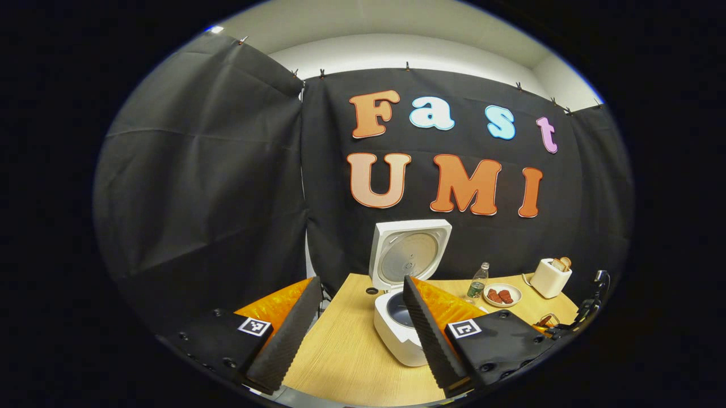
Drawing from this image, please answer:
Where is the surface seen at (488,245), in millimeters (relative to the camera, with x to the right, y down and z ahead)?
(647, 230, 762)

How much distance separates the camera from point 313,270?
1079mm

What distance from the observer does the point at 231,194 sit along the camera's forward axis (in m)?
0.530

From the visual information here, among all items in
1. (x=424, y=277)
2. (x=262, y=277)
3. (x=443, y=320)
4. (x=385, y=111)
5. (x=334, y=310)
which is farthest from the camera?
(x=385, y=111)

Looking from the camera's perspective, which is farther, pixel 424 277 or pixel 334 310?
pixel 334 310

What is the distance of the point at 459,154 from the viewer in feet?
2.484

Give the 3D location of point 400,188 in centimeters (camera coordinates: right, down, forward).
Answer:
(18.0, -9.3, 85.8)

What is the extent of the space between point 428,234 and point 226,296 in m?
0.736

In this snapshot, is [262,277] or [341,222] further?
[341,222]

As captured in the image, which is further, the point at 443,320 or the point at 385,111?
the point at 385,111

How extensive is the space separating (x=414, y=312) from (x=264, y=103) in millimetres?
975

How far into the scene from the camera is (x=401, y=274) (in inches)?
19.10

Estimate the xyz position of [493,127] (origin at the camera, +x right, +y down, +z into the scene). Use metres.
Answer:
(0.675, -0.463, 0.680)

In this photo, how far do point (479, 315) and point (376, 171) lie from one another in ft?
2.815

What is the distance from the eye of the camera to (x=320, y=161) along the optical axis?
966mm

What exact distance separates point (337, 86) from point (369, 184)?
72.7 centimetres

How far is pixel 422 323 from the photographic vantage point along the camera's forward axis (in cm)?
8.5

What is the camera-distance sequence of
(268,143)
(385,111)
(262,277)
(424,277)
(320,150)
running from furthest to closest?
(320,150), (385,111), (268,143), (262,277), (424,277)

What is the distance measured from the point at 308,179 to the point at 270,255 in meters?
0.510

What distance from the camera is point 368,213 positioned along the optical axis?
0.939 m

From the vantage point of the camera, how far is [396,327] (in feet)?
1.125

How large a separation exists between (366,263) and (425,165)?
2.249ft

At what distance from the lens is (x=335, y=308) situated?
1.944ft
